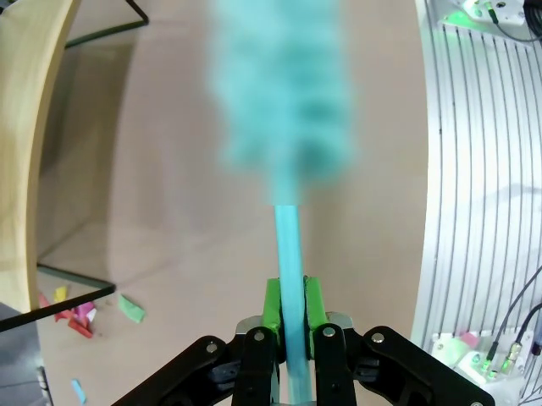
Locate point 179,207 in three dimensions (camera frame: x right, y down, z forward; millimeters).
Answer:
(-119, 0, 372)

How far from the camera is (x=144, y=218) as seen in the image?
1.242 ft

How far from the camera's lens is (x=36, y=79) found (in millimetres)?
227

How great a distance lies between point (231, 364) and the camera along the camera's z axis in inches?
3.84

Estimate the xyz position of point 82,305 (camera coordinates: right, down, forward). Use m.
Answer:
(-0.290, 0.148, 0.385)

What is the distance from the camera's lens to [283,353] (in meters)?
0.117

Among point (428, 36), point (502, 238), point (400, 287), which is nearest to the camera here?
point (400, 287)

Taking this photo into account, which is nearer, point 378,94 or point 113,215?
point 378,94

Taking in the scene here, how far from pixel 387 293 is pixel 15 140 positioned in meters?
0.448

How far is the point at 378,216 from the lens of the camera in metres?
0.342

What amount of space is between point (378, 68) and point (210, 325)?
1.272ft

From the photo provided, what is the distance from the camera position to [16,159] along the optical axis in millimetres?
229

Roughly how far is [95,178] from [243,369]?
404 millimetres

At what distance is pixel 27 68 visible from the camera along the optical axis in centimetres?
23.1

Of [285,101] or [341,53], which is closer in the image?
[285,101]

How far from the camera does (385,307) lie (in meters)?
0.338

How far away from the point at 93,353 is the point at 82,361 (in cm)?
3.8

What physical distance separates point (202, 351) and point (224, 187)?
0.918 feet

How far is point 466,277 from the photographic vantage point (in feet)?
1.487

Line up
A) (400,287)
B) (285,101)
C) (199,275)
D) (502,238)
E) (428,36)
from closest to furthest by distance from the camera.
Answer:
(285,101), (400,287), (199,275), (502,238), (428,36)

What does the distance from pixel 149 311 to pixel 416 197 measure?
37.1 cm

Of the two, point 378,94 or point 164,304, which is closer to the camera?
point 378,94

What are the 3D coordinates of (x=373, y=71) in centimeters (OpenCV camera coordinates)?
(12.5, -17.1, 34.6)
